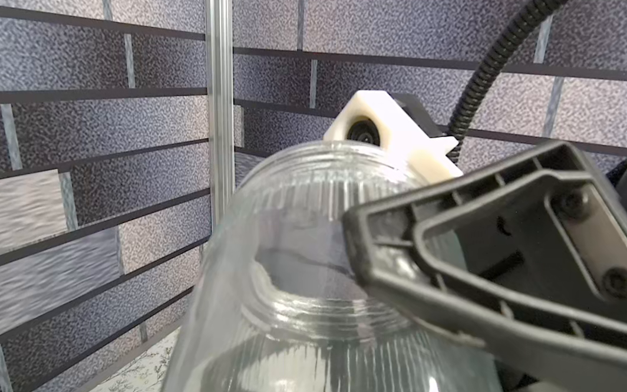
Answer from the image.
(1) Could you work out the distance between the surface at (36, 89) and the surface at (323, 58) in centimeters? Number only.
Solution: 39
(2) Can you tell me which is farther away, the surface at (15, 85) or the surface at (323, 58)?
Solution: surface at (323, 58)
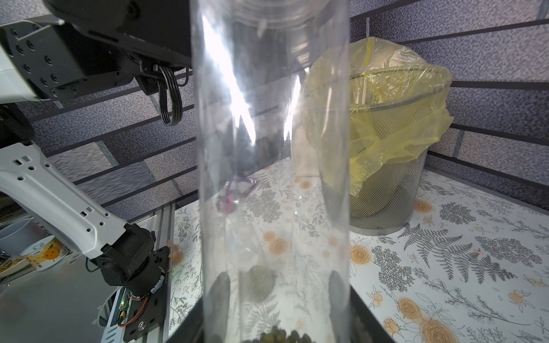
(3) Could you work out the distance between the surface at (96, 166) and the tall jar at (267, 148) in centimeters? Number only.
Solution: 74
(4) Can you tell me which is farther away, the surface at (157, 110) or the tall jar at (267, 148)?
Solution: surface at (157, 110)
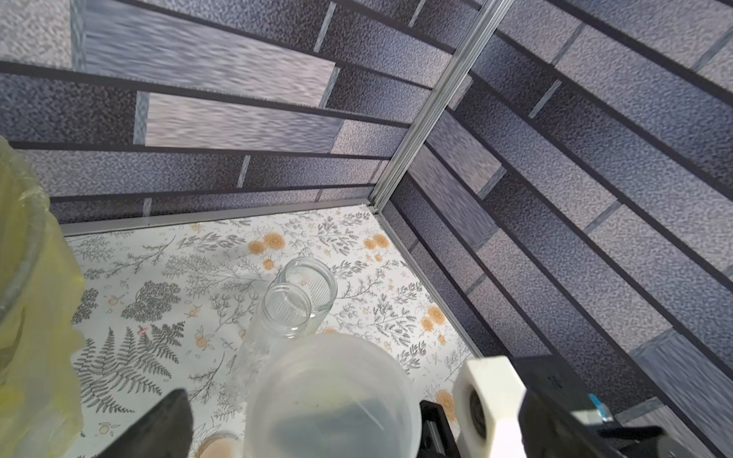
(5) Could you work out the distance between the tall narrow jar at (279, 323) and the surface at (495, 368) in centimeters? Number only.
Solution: 22
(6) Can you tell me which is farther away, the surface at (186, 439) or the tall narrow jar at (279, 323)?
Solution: tall narrow jar at (279, 323)
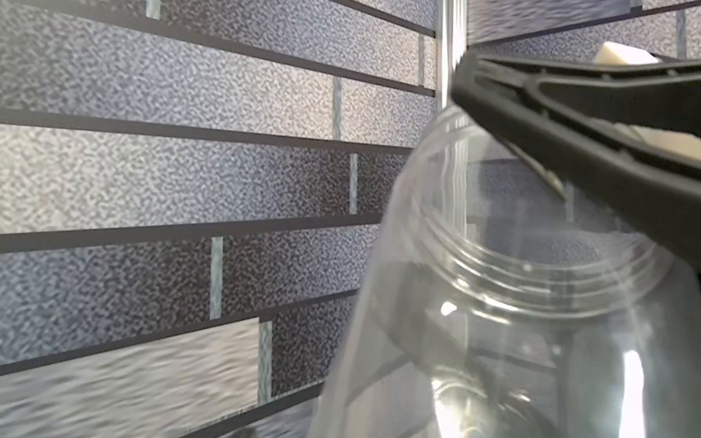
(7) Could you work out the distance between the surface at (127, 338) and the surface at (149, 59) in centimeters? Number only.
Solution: 22
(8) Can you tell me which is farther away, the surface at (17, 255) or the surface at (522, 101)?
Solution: surface at (17, 255)
